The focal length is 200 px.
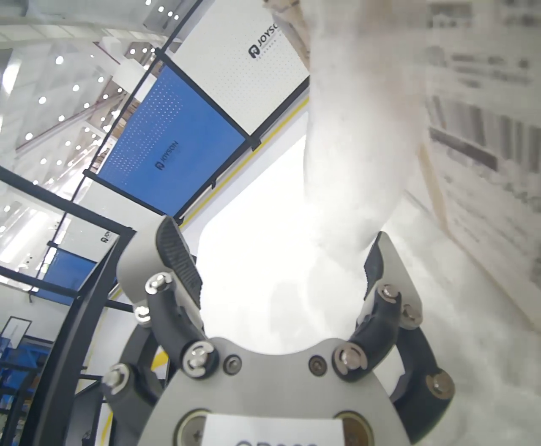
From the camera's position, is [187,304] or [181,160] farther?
[181,160]

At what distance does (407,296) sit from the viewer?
8.6cm

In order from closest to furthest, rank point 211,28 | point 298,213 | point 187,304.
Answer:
point 187,304 < point 298,213 < point 211,28

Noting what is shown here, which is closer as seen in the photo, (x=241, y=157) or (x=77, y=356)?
(x=77, y=356)

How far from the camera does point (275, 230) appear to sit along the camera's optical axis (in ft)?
0.85

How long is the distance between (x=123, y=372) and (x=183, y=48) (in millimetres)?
2314

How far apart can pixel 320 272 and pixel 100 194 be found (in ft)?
9.82

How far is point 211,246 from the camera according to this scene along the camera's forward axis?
1.198 feet

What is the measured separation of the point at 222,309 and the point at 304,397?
0.23 meters

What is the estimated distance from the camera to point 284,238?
24.3 centimetres

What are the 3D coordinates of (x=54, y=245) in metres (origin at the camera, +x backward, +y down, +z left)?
(-2.647, 0.307, 3.105)

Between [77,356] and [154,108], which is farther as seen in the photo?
[154,108]

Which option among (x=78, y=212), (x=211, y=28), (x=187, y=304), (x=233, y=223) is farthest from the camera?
(x=211, y=28)

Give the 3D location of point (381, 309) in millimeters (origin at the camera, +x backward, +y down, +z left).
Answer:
(-76, 33, -41)

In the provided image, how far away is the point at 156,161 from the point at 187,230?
855 millimetres

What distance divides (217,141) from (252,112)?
0.48m

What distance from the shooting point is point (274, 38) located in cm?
173.2

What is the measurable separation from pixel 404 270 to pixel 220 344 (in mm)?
87

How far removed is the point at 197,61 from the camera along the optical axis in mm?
1712

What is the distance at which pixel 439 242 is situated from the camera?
0.13 m

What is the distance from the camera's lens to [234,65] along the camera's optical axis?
179.9cm

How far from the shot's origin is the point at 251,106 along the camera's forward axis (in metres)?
2.06

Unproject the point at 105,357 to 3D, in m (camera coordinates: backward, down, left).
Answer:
(-2.166, 1.545, 1.944)
